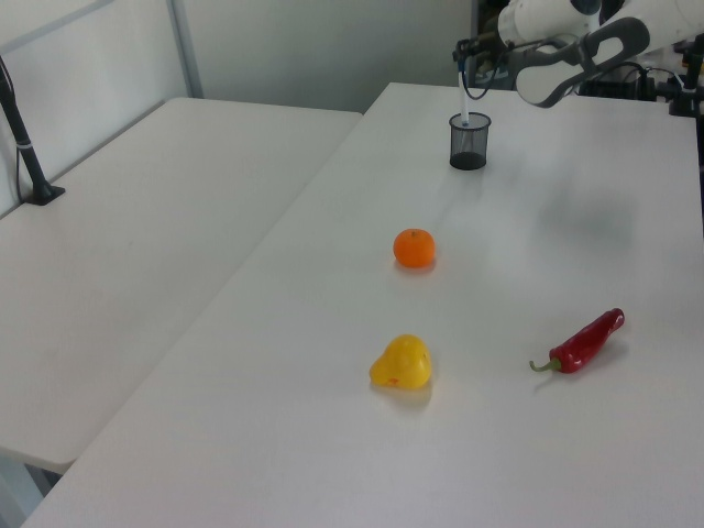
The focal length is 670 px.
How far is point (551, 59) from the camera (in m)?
1.108
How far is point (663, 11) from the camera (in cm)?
96.8
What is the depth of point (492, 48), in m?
1.300
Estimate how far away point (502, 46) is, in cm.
127.9
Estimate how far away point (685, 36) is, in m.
0.988
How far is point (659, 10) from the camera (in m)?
0.971
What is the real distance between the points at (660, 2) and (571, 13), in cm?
17.3
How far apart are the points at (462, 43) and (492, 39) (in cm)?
6.6
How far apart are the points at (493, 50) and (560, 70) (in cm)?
23.0
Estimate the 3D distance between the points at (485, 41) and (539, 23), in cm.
15.0
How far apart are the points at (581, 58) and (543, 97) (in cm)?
9.9
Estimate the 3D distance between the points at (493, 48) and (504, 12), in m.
0.074
